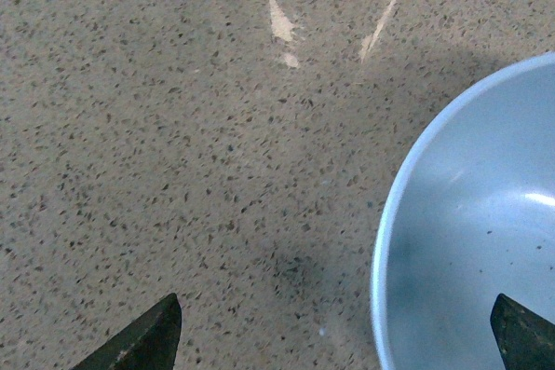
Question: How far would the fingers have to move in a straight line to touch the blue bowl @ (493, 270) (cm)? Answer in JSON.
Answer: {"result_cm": 7.9}

